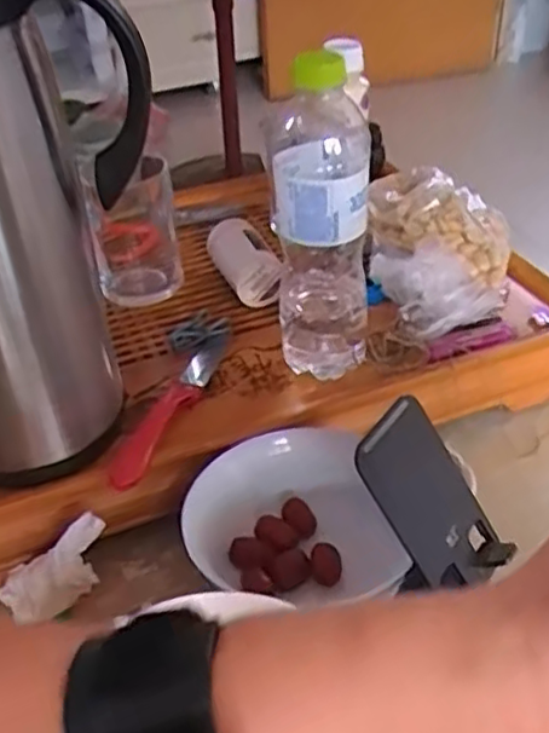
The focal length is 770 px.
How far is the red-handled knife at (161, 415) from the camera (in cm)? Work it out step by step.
Opposite edges: (226, 332), (114, 488)
Physical size parallel to the image plane ≈ 14.1 cm
Size in pixels = √((226 − 114)² + (488 − 332)²) = 192 px
Depth = focal length × physical size / size in pixels = 770 × 14.1 / 192 = 56.5 cm
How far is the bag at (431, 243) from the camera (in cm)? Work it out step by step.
Opposite edges: (429, 166), (429, 340)
Physical size parallel to the image plane ≈ 14.9 cm
Size in pixels = 340 − 166 = 174 px
Depth = focal length × physical size / size in pixels = 770 × 14.9 / 174 = 65.9 cm
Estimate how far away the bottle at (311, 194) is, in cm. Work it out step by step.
Opposite edges: (317, 49), (317, 378)
Physical size parallel to the image plane ≈ 22.8 cm
Size in pixels = 378 − 49 = 329 px
Depth = focal length × physical size / size in pixels = 770 × 22.8 / 329 = 53.4 cm
